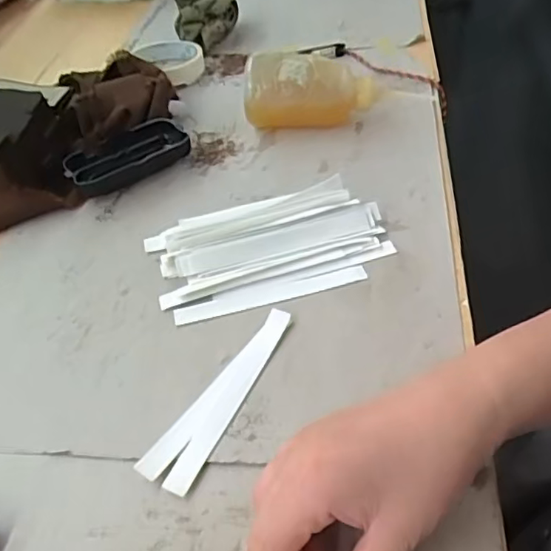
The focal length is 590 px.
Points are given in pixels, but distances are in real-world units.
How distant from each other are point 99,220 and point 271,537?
33.8 cm

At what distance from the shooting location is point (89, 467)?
0.34 metres

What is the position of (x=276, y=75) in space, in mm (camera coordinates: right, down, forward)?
(1, -180, 545)

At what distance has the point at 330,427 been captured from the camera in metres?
0.26

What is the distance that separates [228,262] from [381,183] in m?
0.15

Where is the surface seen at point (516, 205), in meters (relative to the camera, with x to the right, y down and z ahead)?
(0.802, -0.232, 1.957)

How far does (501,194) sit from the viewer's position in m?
1.96

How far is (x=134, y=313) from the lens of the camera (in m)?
0.43

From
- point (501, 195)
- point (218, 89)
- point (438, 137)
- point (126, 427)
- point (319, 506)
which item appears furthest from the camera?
point (501, 195)

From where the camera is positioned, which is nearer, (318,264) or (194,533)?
(194,533)

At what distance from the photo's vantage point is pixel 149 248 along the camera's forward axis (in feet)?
1.55

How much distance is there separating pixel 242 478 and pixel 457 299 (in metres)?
0.19

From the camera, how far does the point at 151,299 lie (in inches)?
17.15

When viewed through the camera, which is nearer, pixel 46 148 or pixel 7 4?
pixel 46 148

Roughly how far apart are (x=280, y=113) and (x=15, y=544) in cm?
42.0

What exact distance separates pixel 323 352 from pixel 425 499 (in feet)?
0.49

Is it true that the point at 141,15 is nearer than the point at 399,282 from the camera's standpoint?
No

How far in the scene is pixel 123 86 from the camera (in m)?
0.60

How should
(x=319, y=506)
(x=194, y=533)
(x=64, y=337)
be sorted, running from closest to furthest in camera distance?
(x=319, y=506), (x=194, y=533), (x=64, y=337)

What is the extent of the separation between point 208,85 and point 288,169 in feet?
0.64

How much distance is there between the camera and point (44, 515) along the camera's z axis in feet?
1.06

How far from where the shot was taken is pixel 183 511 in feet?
1.04

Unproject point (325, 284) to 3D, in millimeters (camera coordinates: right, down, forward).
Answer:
(37, 7, 428)
